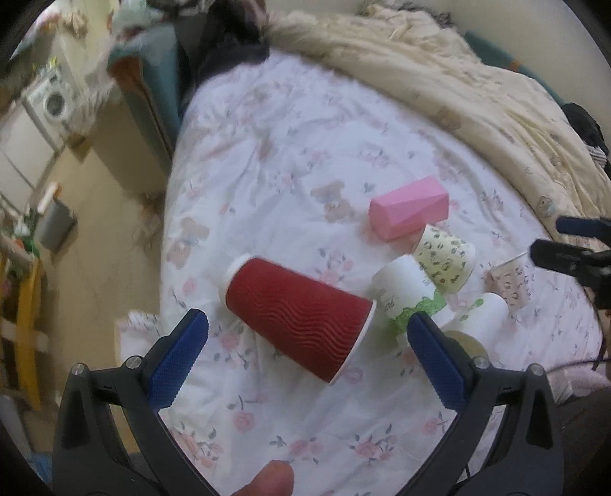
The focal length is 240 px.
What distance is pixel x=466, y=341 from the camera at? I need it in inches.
Approximately 7.4 inches.
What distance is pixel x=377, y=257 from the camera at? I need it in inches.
Approximately 10.9 inches.
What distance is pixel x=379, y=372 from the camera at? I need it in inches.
Approximately 8.5 inches.
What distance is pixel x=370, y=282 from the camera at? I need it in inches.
Approximately 10.3 inches.
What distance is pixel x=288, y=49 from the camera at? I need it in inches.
Approximately 22.7 inches.
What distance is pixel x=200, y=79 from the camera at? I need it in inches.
Approximately 16.8 inches.
